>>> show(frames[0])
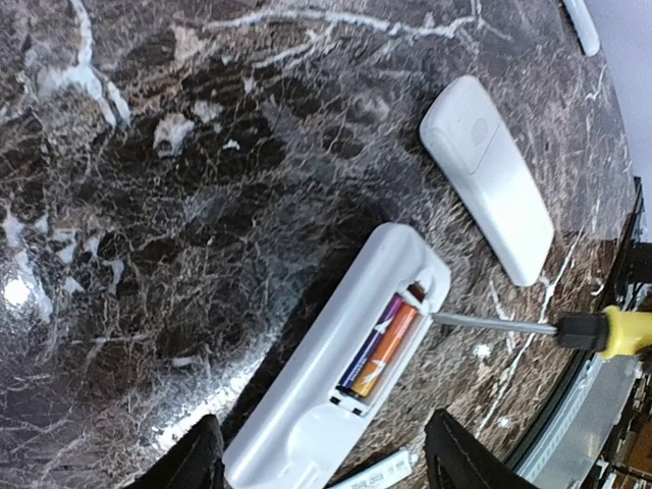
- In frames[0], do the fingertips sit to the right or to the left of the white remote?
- left
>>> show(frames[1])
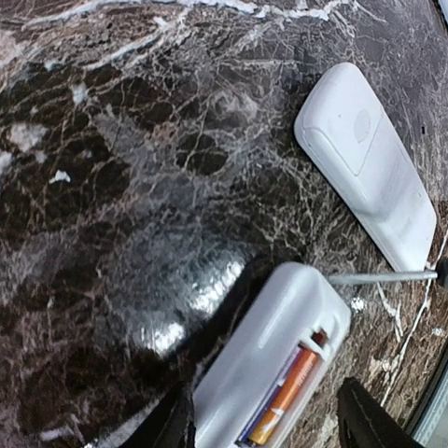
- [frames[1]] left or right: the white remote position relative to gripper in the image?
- right
